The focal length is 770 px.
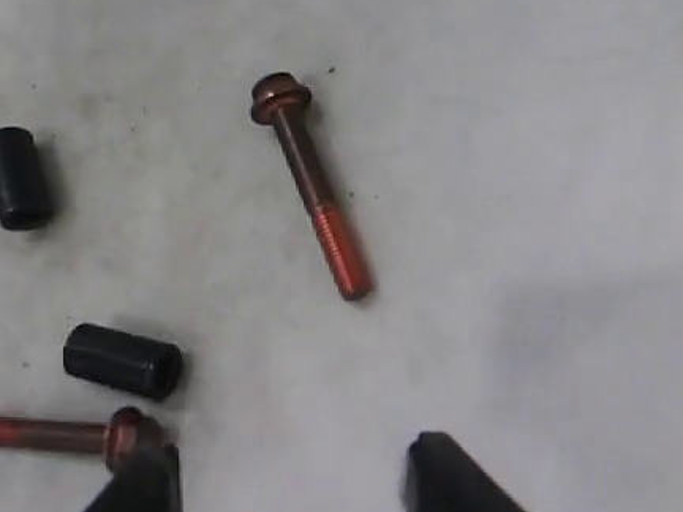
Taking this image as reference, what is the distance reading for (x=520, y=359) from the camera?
0.657 ft

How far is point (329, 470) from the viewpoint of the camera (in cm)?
20.7

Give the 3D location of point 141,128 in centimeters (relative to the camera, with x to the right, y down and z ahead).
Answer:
(-6.3, -4.0, 24.3)

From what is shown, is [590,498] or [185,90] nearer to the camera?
[590,498]

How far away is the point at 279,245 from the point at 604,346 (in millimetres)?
90

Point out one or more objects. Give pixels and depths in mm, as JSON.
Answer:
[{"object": "white counter", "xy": [596, 108], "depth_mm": 207}, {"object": "sleeve", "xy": [18, 177], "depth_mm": 236}, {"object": "loose bolt", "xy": [310, 184], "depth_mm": 219}]

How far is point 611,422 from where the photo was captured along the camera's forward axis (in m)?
0.19

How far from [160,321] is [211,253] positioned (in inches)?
1.01

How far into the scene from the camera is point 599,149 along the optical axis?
20.5 centimetres

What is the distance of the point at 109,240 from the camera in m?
0.24

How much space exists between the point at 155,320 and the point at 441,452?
139 millimetres

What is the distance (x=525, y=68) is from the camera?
21.3cm

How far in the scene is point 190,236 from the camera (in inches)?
9.11

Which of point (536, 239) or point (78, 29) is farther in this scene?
point (78, 29)

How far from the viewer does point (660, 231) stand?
0.20 meters

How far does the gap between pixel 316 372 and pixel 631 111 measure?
10.6cm

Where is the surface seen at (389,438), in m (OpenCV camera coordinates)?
(0.013, 0.048, 0.205)
